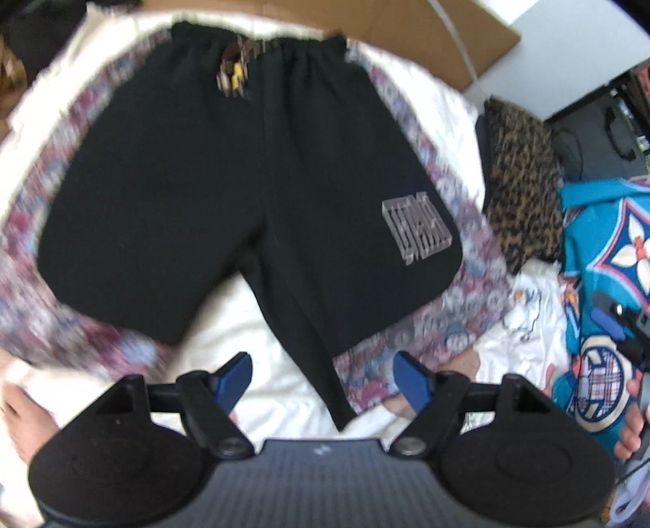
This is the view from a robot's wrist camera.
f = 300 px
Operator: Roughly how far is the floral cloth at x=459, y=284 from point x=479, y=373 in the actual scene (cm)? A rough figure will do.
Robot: 13
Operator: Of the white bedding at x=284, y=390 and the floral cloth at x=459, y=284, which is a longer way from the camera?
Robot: floral cloth
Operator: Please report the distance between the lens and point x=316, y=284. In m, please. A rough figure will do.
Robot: 0.30
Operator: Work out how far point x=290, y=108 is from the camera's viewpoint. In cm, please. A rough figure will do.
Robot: 32
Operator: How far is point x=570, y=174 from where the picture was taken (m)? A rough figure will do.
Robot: 0.63
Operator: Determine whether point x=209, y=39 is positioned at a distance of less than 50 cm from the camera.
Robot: Yes
